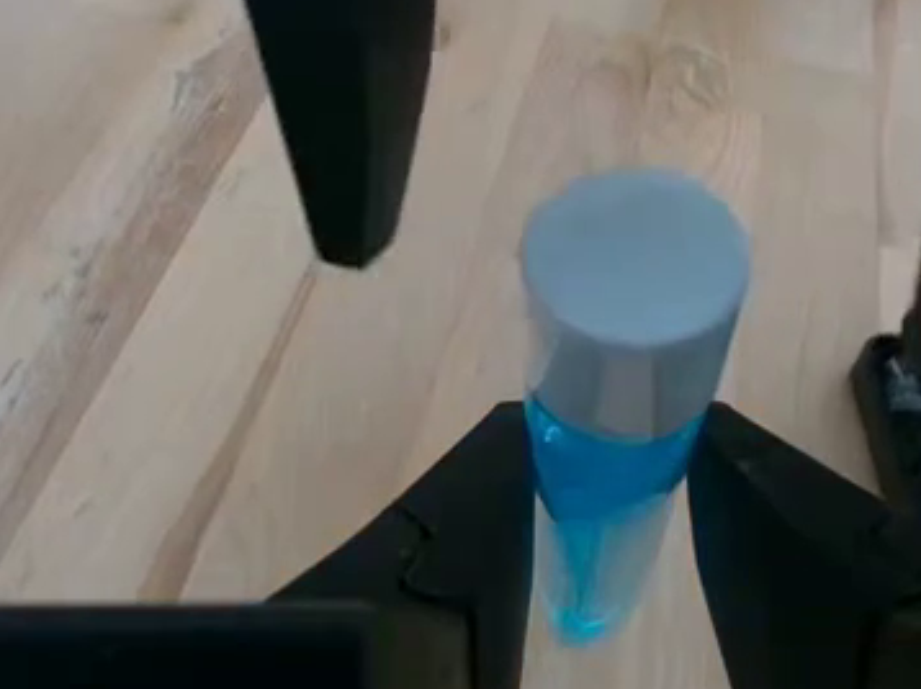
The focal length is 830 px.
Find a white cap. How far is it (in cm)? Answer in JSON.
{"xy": [634, 240], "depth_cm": 7.9}
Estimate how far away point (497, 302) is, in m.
0.27
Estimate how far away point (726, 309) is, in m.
0.07
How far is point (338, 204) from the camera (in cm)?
6.4
